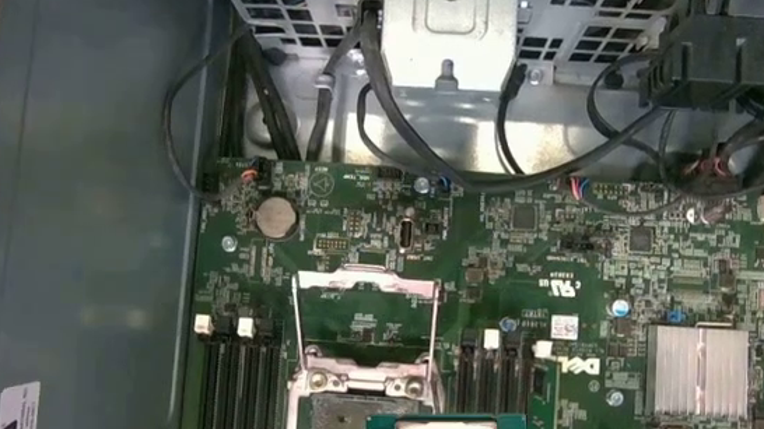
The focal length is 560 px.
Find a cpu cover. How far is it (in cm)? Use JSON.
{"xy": [367, 278], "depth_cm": 22.9}
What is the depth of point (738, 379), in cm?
25.8
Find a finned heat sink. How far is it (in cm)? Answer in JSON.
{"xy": [698, 371], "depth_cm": 25.9}
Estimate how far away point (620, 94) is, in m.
0.294
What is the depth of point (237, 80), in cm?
29.6
